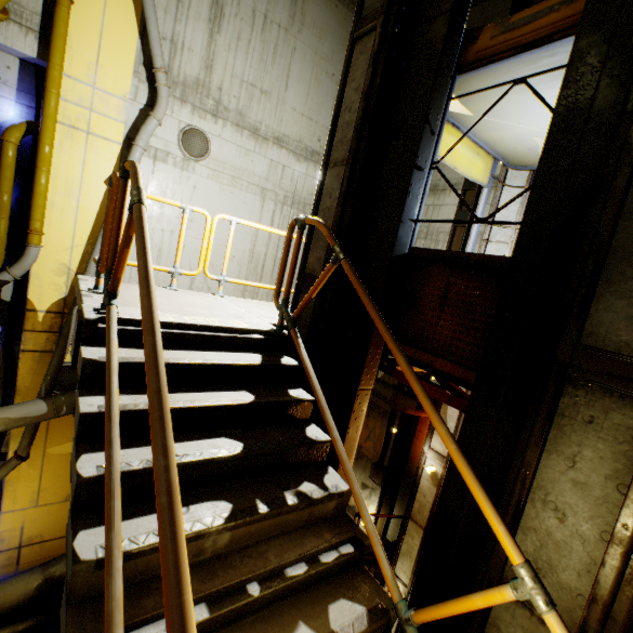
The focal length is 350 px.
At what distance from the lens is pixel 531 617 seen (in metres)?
2.13

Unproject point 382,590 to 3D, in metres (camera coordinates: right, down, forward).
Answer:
(0.50, 2.09, 2.65)

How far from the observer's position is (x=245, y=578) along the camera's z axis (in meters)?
2.25

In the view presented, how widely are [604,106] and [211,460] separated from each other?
3.73 m

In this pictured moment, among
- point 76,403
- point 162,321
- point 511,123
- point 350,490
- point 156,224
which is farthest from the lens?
point 156,224

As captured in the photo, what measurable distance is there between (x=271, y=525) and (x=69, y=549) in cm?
124

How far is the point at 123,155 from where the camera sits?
7981mm

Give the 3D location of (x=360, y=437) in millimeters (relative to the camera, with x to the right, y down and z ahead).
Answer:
(1583, 4318, 12375)

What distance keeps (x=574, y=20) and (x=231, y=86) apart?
26.9ft

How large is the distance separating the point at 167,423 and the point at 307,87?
1127 centimetres

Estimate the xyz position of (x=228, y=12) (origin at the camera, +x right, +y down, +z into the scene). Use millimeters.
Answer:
(-2159, -7495, 8487)

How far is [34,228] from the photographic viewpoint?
7.09m

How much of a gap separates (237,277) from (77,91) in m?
5.38

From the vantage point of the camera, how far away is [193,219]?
9.17 m

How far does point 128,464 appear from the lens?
2319 mm

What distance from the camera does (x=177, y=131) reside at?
8482 mm

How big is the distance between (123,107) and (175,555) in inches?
372

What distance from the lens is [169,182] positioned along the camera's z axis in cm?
864

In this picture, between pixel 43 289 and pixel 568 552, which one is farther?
pixel 43 289

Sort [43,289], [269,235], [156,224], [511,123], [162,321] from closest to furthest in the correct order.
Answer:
[162,321] → [511,123] → [43,289] → [156,224] → [269,235]

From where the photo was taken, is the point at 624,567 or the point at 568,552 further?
the point at 568,552

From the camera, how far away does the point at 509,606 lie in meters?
2.24

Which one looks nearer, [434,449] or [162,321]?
[162,321]
